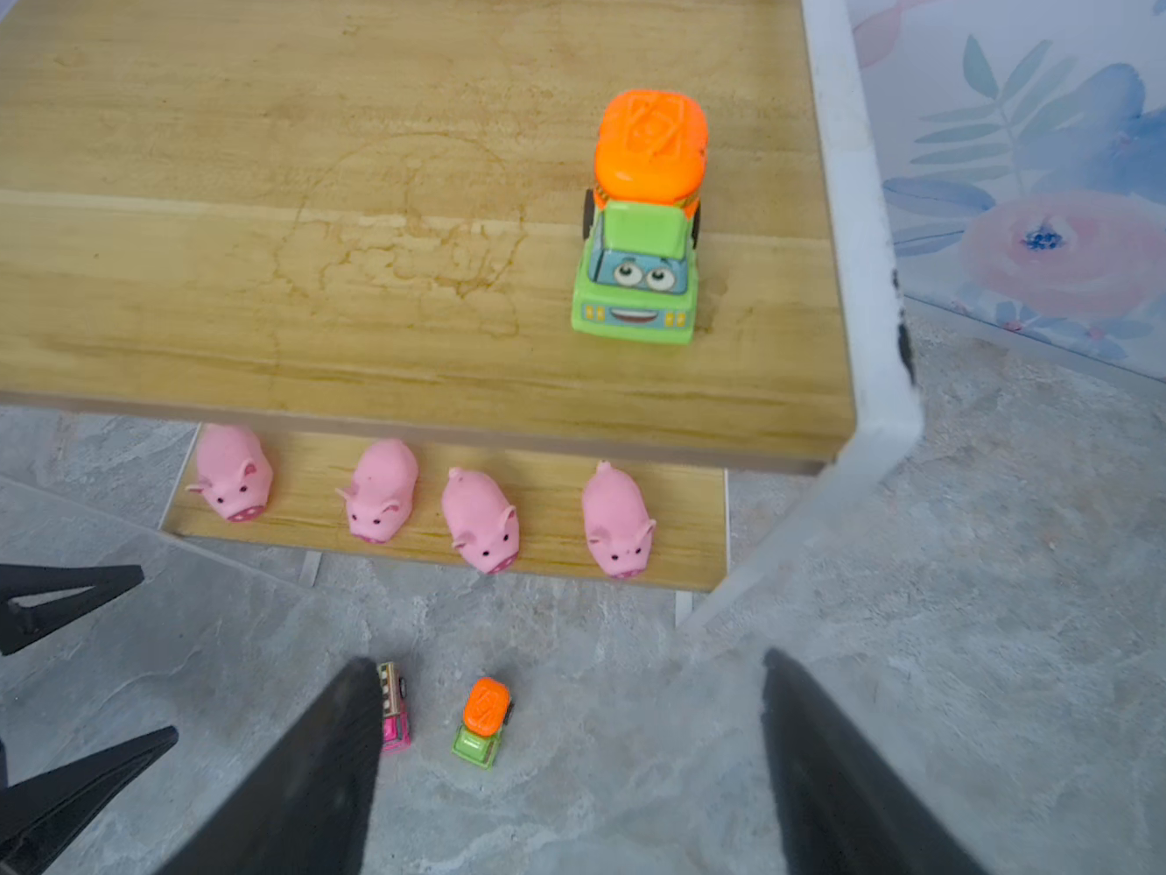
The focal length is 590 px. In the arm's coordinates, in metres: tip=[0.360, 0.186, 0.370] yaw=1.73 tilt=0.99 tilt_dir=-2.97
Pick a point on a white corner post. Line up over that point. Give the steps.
White corner post: pixel (871, 298)
Where the gripper would land: (573, 711)
Offset right in the image: about 0.063 m
Offset up in the image: about 0.067 m
Image right, in the arm's axes = (cos(yaw), sin(yaw)) = (cos(1.73), sin(1.73)) = (-0.159, 0.987)
Image up, in the arm's axes = (-sin(yaw), cos(yaw)) = (-0.987, -0.159)
Move = offset right * image right + offset up * image up = 0.063 * (-0.159, 0.987) + 0.067 * (-0.987, -0.159) = (-0.076, 0.052) m
Target = tip + move = (0.360, 0.186) + (-0.076, 0.052) = (0.284, 0.238) m
Length of the move = sqrt((-0.076)^2 + 0.052^2) = 0.092 m
Lined up already (within 0.02 m)? 0.092 >= 0.02, so no
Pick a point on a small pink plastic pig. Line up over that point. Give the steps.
Small pink plastic pig: pixel (480, 513)
Where the gripper would land: (573, 711)
Offset right in the image: about -0.043 m
Offset up in the image: about 0.075 m
Image right, in the arm's axes = (cos(yaw), sin(yaw)) = (cos(1.73), sin(1.73)) = (-0.159, 0.987)
Image up, in the arm's axes = (-sin(yaw), cos(yaw)) = (-0.987, -0.159)
Move = offset right * image right + offset up * image up = -0.043 * (-0.159, 0.987) + 0.075 * (-0.987, -0.159) = (-0.067, -0.054) m
Target = tip + move = (0.360, 0.186) + (-0.067, -0.054) = (0.293, 0.132) m
Length of the move = sqrt((-0.067)^2 + (-0.054)^2) = 0.086 m
Lined up already (within 0.02 m)? 0.086 >= 0.02, so no
